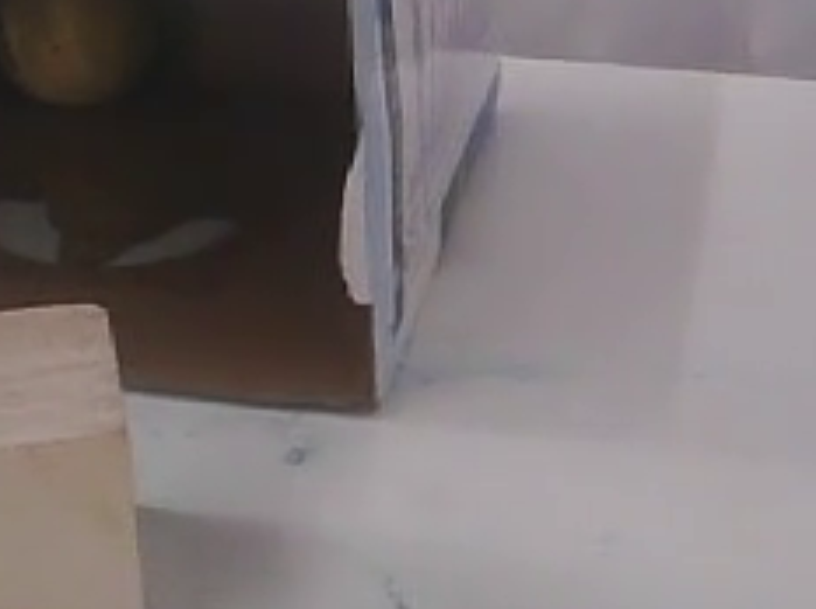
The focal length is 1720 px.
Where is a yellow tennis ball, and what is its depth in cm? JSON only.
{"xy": [75, 12], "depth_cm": 62.3}
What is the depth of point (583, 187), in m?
0.62
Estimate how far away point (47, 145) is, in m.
0.64
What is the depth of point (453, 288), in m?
0.56
